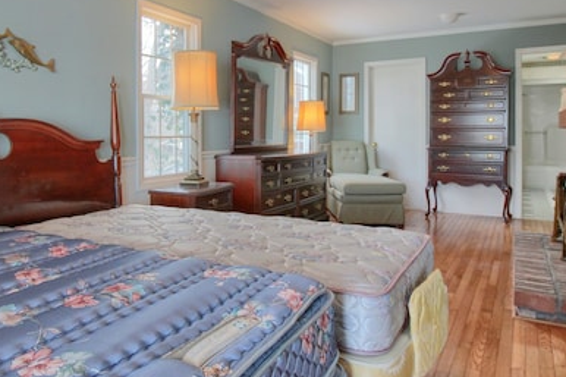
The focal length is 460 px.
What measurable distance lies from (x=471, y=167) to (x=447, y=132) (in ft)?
1.67

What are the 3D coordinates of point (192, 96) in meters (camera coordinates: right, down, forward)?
(-0.65, -0.66, 3.19)

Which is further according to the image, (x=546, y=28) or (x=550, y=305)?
(x=546, y=28)

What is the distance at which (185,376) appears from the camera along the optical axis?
0.82 meters

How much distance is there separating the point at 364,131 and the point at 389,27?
148cm

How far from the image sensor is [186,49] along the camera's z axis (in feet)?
12.2

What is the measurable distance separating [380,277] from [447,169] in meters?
4.84

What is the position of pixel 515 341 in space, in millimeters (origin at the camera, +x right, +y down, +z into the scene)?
(1204, 791, 2694)

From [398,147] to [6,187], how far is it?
5421 millimetres

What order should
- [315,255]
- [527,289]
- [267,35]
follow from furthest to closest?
[267,35], [527,289], [315,255]

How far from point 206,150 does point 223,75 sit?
744 millimetres

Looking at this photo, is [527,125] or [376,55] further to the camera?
[527,125]

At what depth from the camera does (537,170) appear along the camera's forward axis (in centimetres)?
888

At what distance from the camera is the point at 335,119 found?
270 inches

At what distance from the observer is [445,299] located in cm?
197

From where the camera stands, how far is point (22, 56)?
7.67 feet

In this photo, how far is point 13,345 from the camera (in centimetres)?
87

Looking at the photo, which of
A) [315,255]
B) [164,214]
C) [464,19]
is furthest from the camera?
[464,19]

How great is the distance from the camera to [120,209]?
2.71 m

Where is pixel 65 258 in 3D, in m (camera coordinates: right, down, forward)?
(-0.73, 0.23, 1.48)

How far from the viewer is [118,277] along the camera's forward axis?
1.31 metres

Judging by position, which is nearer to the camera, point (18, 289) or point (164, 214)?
point (18, 289)

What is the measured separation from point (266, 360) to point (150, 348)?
0.26 m
